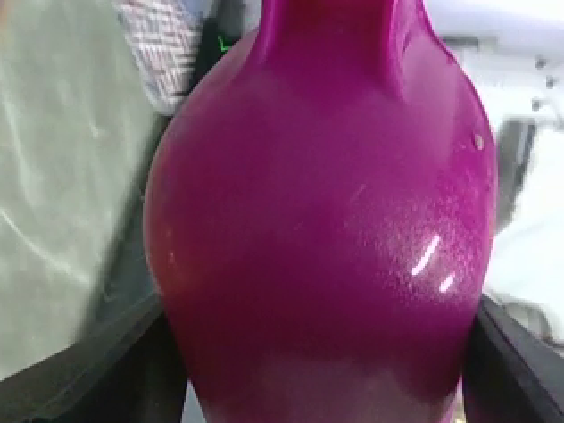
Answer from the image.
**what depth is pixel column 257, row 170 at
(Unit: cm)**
Looks like 9.8 centimeters.

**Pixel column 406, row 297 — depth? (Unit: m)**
Close to 0.102 meters.

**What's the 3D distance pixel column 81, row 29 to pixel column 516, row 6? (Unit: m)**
They're about 0.629 meters apart.

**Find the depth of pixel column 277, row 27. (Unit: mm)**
I'd estimate 100 millimeters.

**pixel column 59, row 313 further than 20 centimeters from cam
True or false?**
true

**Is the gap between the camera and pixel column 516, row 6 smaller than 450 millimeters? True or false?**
false

